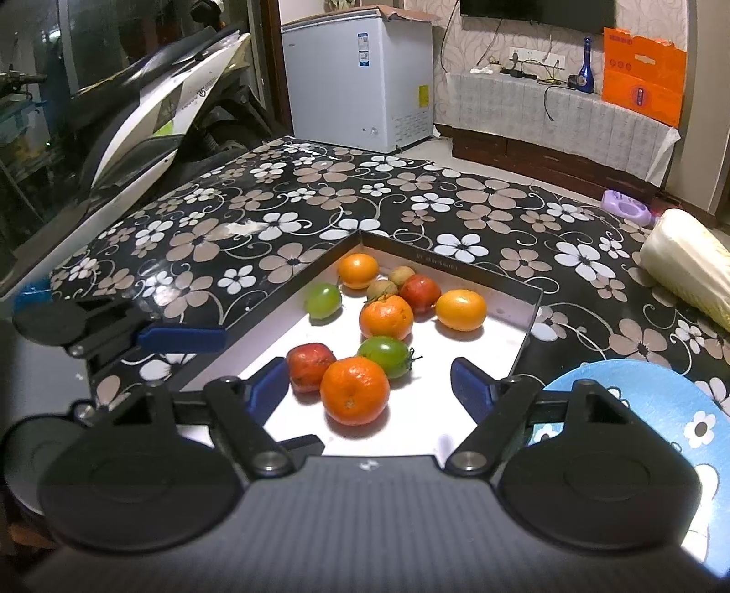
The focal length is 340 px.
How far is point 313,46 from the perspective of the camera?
1.654 metres

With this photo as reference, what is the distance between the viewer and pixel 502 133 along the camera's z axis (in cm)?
154.4

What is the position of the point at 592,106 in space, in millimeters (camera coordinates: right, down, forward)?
(1007, -791, 1141)

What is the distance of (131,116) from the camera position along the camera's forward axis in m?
0.774

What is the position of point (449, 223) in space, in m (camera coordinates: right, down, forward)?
(0.093, -0.067, 0.391)

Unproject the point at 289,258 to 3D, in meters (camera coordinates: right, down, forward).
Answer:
(-0.087, -0.024, 0.355)

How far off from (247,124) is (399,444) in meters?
1.439

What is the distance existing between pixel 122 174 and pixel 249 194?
706 mm

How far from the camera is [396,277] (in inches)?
11.10

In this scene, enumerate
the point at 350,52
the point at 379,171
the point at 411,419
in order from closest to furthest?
the point at 411,419 → the point at 379,171 → the point at 350,52

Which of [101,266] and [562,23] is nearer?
[101,266]

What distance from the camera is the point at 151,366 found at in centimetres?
24.3

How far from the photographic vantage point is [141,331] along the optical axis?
0.153 meters

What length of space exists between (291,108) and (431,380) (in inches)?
90.33

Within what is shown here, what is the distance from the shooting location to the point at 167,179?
0.955 metres

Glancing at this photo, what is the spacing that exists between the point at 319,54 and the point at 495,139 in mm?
1128

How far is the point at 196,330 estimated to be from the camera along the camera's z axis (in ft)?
0.591

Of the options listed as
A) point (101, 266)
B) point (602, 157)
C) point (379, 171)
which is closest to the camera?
point (101, 266)

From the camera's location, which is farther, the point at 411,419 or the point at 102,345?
the point at 411,419

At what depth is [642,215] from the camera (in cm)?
113.5

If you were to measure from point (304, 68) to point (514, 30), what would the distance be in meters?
1.312

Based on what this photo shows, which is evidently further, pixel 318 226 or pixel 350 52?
pixel 350 52

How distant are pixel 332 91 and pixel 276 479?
209.4cm
